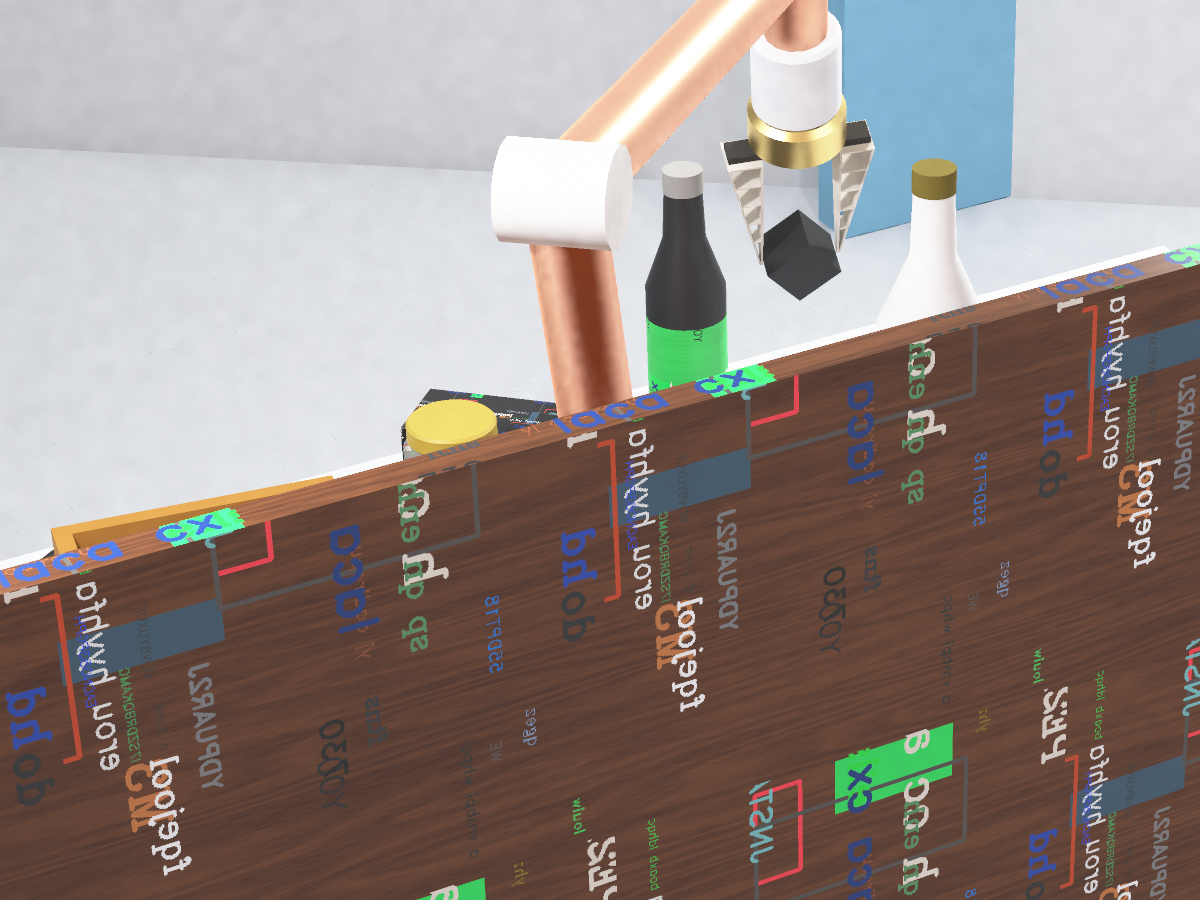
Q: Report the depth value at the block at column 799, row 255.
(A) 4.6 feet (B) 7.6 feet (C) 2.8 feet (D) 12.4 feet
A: (B)
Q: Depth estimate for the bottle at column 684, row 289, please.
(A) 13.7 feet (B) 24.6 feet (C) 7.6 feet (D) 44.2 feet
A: (C)
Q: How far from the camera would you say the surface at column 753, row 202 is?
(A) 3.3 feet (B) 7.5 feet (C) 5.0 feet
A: (B)
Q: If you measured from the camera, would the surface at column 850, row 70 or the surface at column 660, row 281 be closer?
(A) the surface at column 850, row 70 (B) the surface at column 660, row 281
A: (B)
